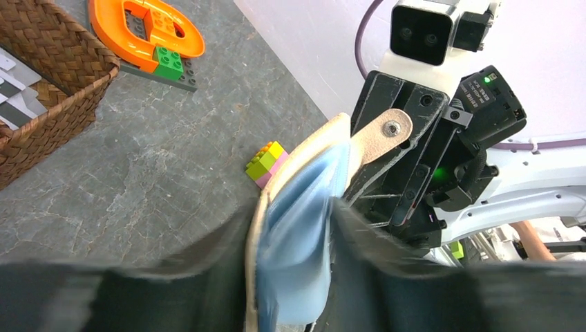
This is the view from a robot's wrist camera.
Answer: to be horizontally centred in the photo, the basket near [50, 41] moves right.
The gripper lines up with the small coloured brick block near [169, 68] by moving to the left.
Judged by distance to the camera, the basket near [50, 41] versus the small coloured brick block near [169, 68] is closer.
